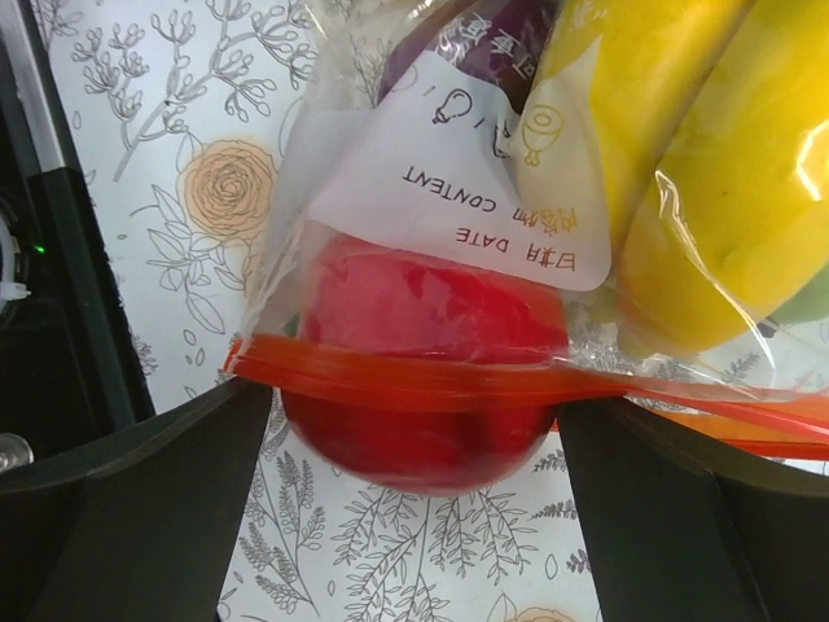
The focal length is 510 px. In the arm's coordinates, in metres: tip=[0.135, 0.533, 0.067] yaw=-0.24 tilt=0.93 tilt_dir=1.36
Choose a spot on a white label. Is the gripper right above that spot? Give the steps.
White label: pixel (424, 184)
Where the gripper would land: (410, 382)
Gap right in the picture ≈ 0.005 m
Gap up in the picture ≈ 0.048 m
Picture right, in the arm's axes = (cos(yaw), sin(yaw)) = (cos(-0.24), sin(-0.24)) = (0.971, -0.238)
Picture up, in the arm's axes = (-sin(yaw), cos(yaw)) = (0.238, 0.971)
Move = gap right × picture right + gap up × picture up = 0.005 × (0.971, -0.238) + 0.048 × (0.238, 0.971) = (0.016, 0.045) m
Target = tip + move = (0.135, 0.533) + (0.016, 0.045) = (0.151, 0.578) m
Length of the move = √(0.016² + 0.045²) = 0.048 m
Lined up (within 0.02 m)? 0.048 ≥ 0.02, so no
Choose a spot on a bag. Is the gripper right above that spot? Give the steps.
Bag: pixel (545, 201)
Where the gripper would land: (410, 382)
Gap right in the picture ≈ 0.032 m
Gap up in the picture ≈ 0.044 m
Picture right, in the arm's axes = (cos(yaw), sin(yaw)) = (cos(-0.24), sin(-0.24)) = (0.971, -0.238)
Picture up, in the arm's axes = (-sin(yaw), cos(yaw)) = (0.238, 0.971)
Move = gap right × picture right + gap up × picture up = 0.032 × (0.971, -0.238) + 0.044 × (0.238, 0.971) = (0.042, 0.035) m
Target = tip + move = (0.135, 0.533) + (0.042, 0.035) = (0.177, 0.568) m
Length of the move = √(0.042² + 0.035²) = 0.055 m
Lined up (within 0.02 m)? 0.055 ≥ 0.02, so no
